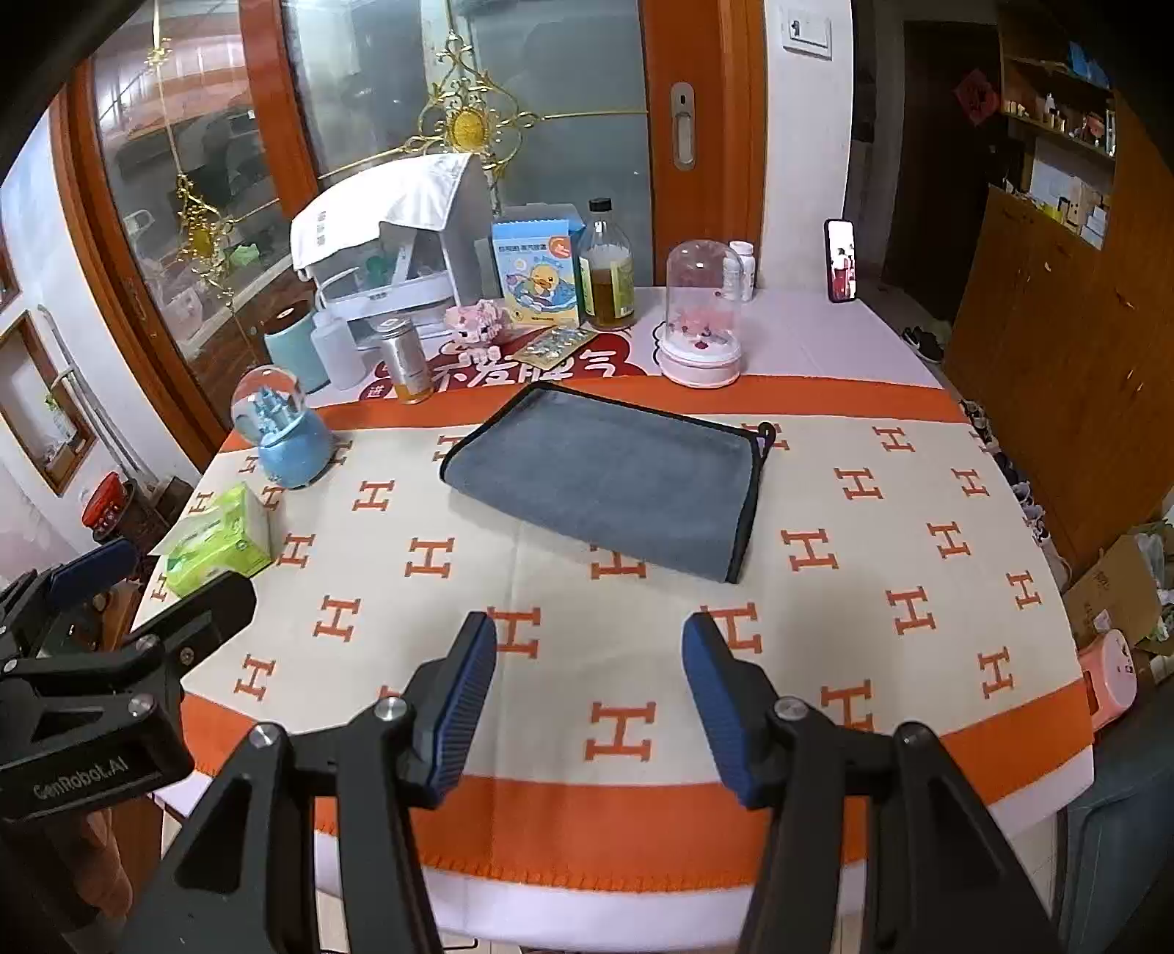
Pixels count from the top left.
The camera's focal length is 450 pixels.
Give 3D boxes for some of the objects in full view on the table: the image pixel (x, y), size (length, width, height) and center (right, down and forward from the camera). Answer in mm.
gray towel: [663, 489], [289, 182, 28], [23, -14, 437] mm

